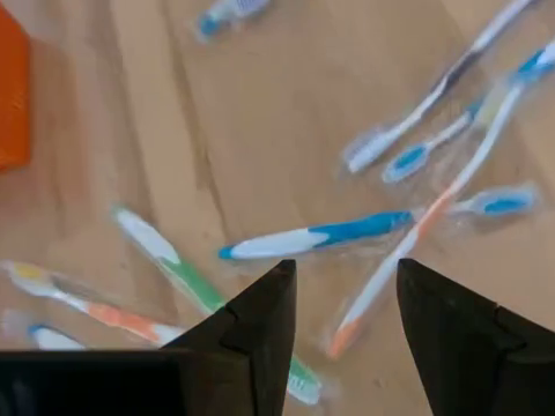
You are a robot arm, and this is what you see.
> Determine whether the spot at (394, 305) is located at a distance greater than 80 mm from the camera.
yes
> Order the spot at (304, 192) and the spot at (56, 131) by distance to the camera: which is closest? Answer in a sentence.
That's the spot at (304, 192).
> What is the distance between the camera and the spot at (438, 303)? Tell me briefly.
Looks like 74 mm.
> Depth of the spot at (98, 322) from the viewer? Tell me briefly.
Approximately 250 mm.
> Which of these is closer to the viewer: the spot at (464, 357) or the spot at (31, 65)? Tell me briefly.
The spot at (464, 357), I think.
